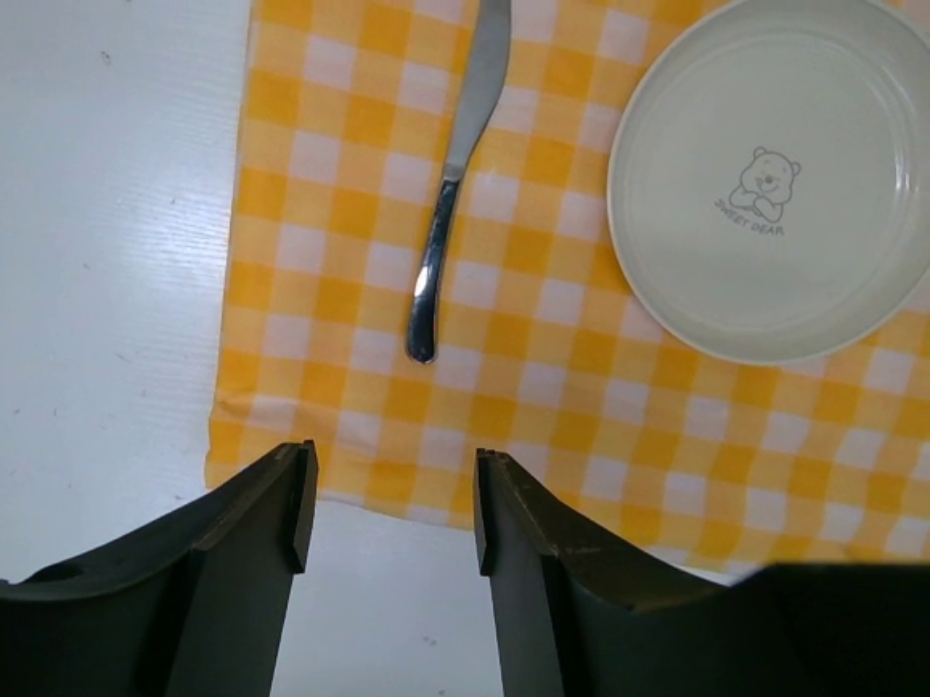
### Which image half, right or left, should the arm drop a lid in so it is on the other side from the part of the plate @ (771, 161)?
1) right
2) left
2

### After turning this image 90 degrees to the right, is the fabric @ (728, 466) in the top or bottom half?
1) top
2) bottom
2

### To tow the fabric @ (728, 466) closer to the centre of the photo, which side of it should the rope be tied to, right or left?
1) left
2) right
1

